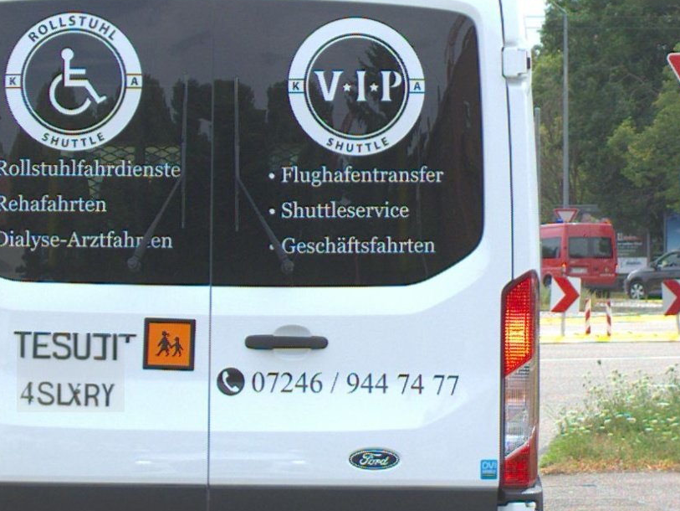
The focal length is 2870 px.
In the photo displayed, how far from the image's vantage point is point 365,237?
7994 mm

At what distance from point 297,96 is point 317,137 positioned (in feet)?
0.47

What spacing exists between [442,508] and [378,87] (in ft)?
3.88

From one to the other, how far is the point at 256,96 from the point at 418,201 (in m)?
0.57

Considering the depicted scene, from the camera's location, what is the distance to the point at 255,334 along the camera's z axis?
7.98 metres

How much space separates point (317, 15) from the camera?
26.4 feet

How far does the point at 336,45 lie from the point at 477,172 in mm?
668

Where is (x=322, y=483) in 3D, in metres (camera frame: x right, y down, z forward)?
(-0.05, 0.63, 7.92)

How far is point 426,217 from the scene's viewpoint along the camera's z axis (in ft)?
26.5

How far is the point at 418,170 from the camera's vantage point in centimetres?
819

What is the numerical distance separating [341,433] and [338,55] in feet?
3.44

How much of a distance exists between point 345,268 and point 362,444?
492 millimetres

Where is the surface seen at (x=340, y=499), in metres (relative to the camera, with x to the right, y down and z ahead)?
(0.00, 0.67, 7.92)

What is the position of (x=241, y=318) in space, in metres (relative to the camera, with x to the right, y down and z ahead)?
(-0.27, 0.17, 7.96)

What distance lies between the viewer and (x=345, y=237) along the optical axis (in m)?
8.00

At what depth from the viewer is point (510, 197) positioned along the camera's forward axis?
26.1ft

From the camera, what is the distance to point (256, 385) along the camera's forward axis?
7.95m

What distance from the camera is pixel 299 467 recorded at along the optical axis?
791cm
